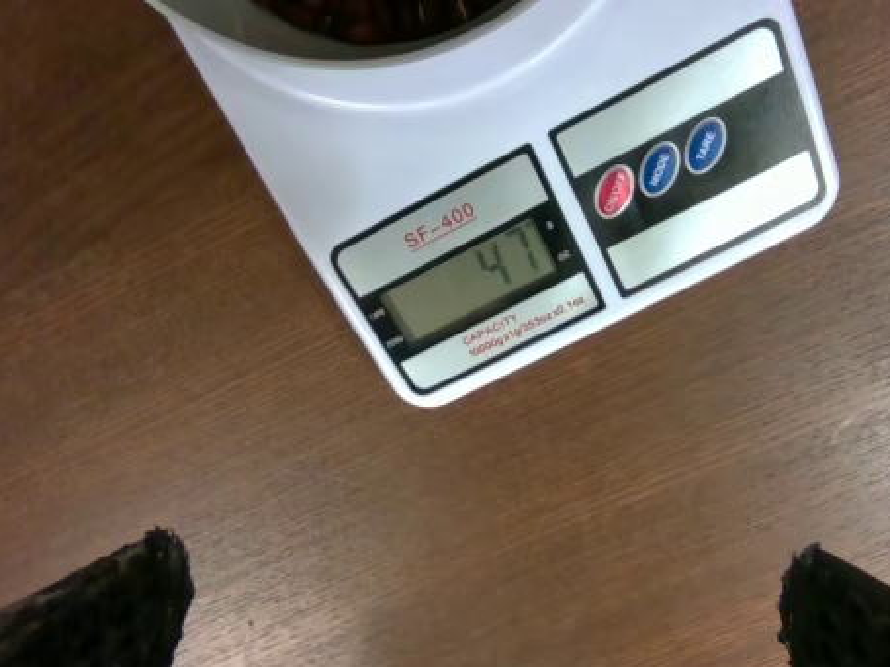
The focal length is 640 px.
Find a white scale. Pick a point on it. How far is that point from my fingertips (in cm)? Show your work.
Where the fingertips would meet: pixel (492, 579), depth ≈ 9.5 cm
White scale: pixel (525, 169), depth ≈ 18.4 cm
Forward = object depth - fingertip depth = 18.4 - 9.5 = 8.9 cm
Right of the fingertips ≈ 0.9 cm
Down from the fingertips ≈ -8.7 cm
Straight-line distance = √(forward² + right² + down²) = √(8.9² + 0.9² + (-8.7)²) = 12.5 cm
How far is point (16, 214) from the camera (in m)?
0.211
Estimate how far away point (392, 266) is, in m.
0.193
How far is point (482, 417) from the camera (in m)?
0.228
